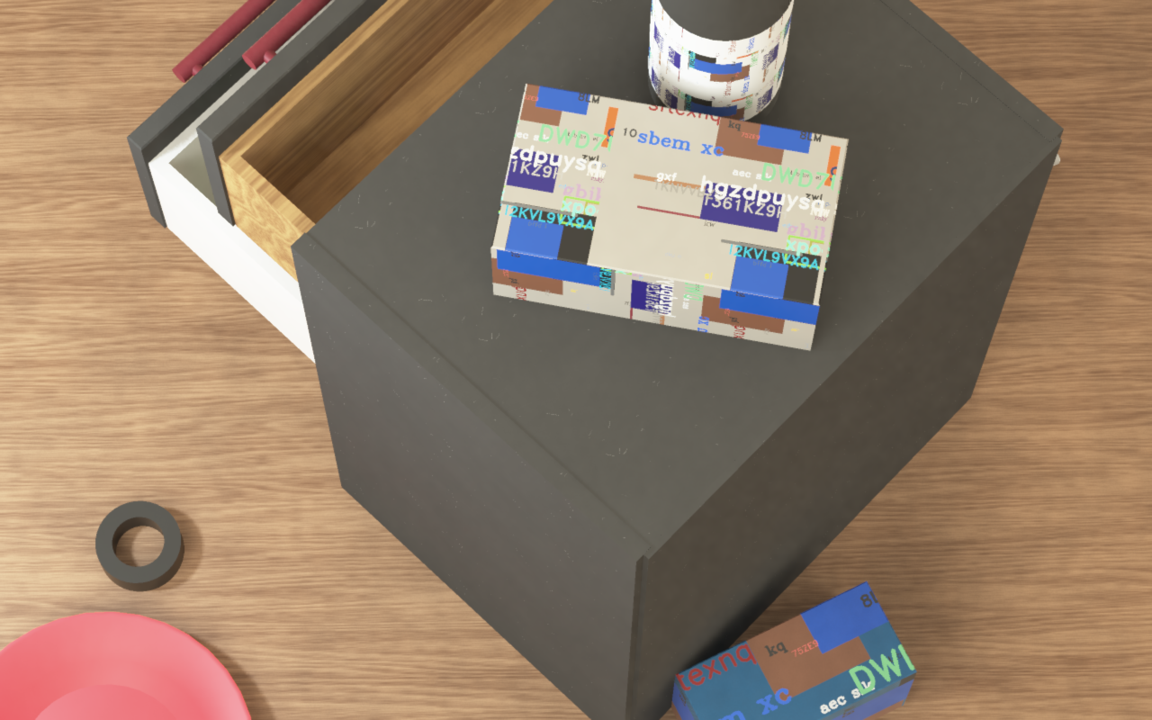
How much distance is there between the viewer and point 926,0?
6.999 ft

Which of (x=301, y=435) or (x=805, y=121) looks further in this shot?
(x=301, y=435)

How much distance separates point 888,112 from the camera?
5.472ft

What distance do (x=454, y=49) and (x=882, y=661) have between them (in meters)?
0.437

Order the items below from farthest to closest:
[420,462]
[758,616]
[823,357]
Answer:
[758,616], [420,462], [823,357]

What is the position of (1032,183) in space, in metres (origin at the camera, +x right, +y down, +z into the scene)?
(0.238, -0.092, 1.683)

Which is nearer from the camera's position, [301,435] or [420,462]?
[420,462]

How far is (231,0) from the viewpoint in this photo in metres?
2.132

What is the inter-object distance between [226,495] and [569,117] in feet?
1.681

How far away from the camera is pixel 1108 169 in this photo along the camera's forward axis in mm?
2092

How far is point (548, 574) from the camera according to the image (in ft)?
5.757

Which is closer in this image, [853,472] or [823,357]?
[823,357]

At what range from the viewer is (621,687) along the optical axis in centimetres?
182.8

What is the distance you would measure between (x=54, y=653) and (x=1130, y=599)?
66.1cm

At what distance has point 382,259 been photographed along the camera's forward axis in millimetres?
1639

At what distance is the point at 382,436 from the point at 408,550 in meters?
0.205

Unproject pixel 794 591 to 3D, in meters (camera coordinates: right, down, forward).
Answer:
(0.135, 0.143, 1.994)

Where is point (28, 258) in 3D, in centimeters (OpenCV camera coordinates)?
(-35.1, -6.5, 206.8)

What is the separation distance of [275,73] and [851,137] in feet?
0.992

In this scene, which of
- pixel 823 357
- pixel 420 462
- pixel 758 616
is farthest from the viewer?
pixel 758 616

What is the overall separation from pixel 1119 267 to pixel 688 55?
57.6 centimetres

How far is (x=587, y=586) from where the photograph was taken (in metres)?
1.705

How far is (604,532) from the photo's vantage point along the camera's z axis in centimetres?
158.9
